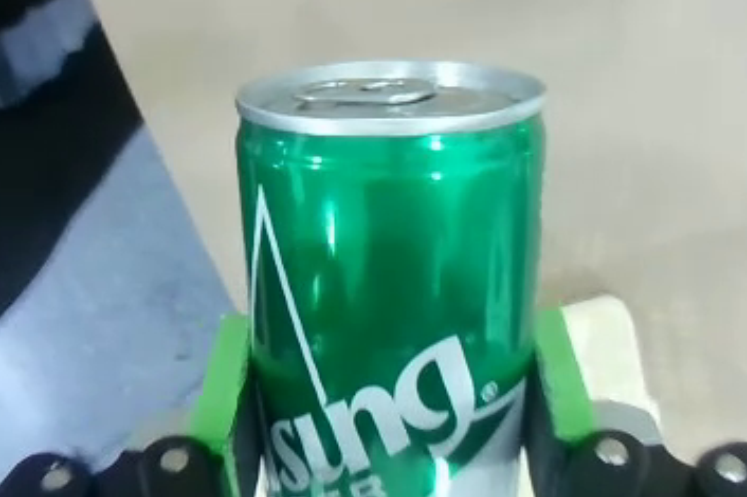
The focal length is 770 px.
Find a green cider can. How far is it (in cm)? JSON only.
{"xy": [388, 172], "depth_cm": 10.5}
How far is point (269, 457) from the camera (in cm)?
12.7
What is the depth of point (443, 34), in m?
0.40
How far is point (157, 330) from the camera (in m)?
1.63
